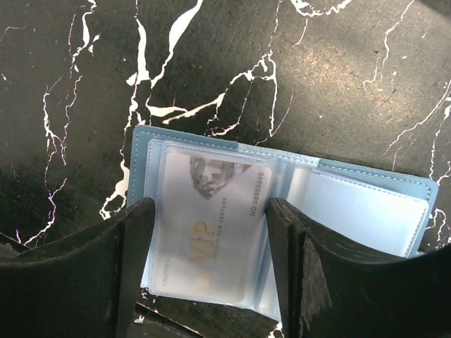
The separation between the fingertips and the greyish credit card at (213, 193) measures 0.6 centimetres.
